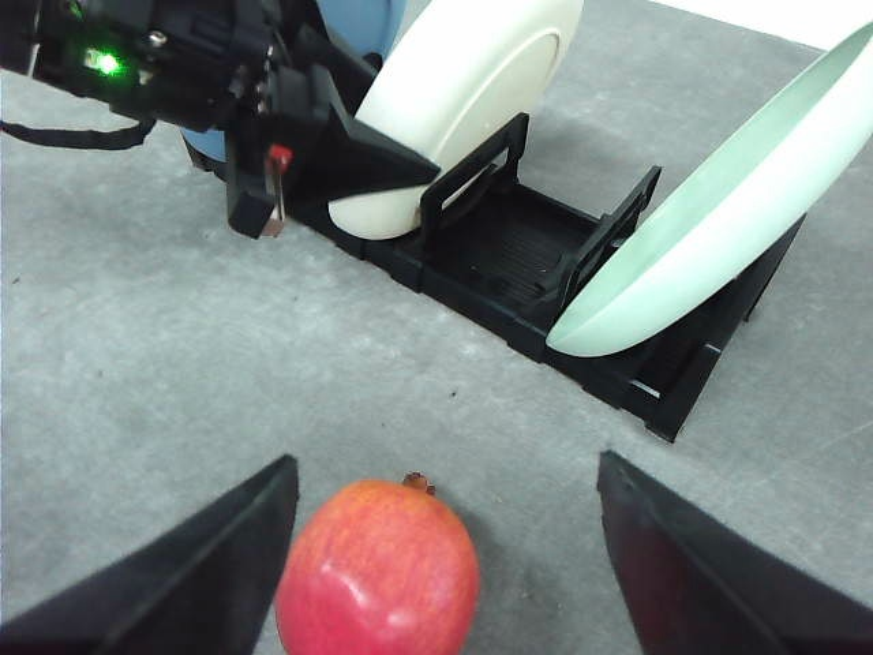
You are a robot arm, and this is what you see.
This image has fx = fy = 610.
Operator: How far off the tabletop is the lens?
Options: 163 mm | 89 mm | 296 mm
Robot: 296 mm
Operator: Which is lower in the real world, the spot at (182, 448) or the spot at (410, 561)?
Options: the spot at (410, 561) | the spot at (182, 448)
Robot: the spot at (182, 448)
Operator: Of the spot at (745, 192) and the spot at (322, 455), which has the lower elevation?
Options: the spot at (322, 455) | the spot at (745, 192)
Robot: the spot at (322, 455)
